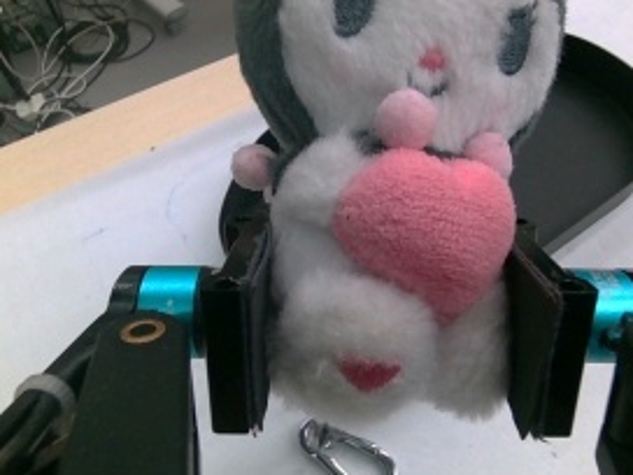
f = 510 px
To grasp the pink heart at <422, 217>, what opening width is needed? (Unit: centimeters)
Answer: 2.2 centimeters
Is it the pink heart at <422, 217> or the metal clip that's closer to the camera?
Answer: the pink heart
